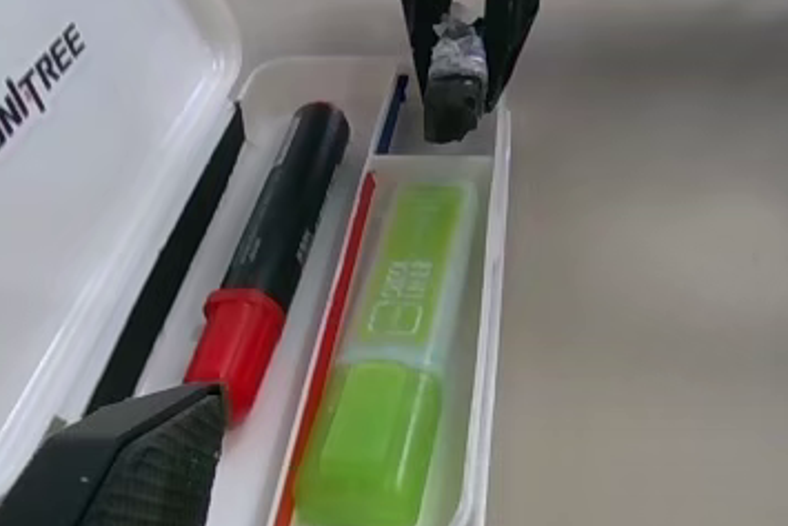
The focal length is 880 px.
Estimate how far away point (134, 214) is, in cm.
22.0
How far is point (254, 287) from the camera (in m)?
0.207
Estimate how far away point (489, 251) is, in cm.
21.2
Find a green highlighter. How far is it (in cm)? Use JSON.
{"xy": [367, 460], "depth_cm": 16.9}
